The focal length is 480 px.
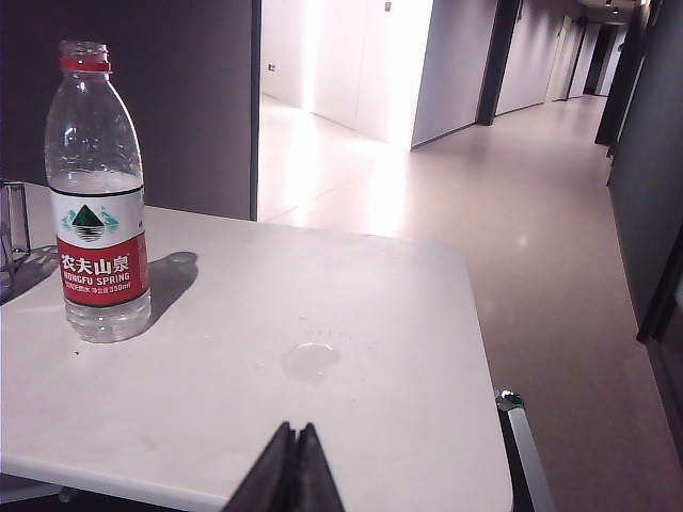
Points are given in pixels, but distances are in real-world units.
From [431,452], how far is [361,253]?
1.088 feet

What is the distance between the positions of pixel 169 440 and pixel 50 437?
0.239 feet

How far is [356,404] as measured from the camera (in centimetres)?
36.5

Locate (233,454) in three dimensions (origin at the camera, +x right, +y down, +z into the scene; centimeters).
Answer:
(-7.3, 12.8, 31.0)

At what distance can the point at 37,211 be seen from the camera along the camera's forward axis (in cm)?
65.4

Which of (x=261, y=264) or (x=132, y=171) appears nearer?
(x=132, y=171)

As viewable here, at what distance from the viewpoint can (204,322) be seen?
0.446 meters

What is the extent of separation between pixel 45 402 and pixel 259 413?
147mm

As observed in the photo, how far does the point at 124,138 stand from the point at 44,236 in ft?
1.021

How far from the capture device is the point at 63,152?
334 mm

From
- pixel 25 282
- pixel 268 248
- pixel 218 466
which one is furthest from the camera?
pixel 268 248

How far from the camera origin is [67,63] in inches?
12.83

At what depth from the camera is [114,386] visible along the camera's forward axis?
0.357 meters

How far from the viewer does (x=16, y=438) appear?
304 mm

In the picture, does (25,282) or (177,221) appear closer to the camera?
(25,282)

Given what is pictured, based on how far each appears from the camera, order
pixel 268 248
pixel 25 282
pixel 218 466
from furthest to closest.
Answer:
pixel 268 248 > pixel 25 282 > pixel 218 466

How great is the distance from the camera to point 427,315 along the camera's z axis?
19.65 inches

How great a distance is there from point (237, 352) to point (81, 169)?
183 millimetres

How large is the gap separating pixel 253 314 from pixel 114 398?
149 mm

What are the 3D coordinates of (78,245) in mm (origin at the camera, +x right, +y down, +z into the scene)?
(-198, -6, 359)

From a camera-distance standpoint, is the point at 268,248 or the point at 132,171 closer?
the point at 132,171

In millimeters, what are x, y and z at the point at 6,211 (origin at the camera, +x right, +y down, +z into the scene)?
(-301, -38, 431)

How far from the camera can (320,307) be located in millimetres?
492
